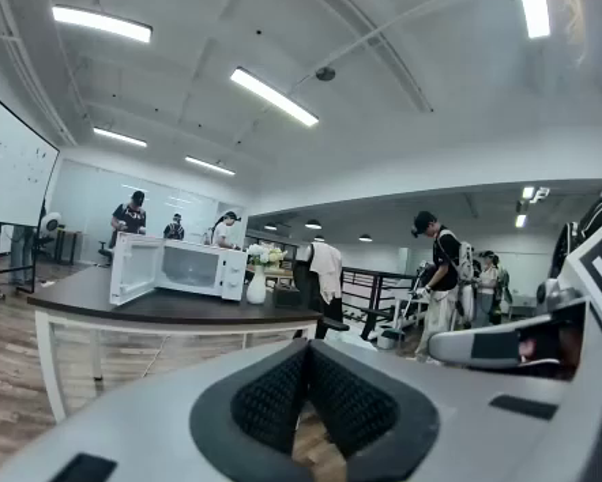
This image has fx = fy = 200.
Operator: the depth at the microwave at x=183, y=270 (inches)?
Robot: Its depth is about 38.0 in.
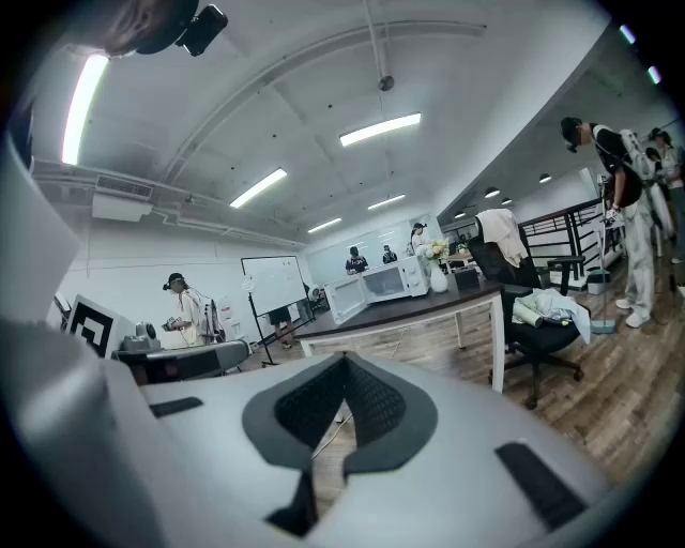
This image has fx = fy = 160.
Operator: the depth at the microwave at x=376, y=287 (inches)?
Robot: Its depth is about 46.3 in.
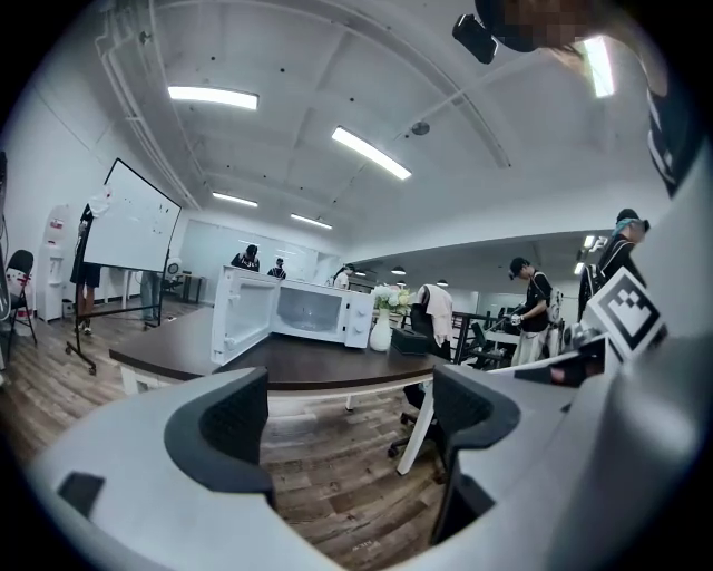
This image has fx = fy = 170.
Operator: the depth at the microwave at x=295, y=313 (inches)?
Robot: Its depth is about 28.8 in.
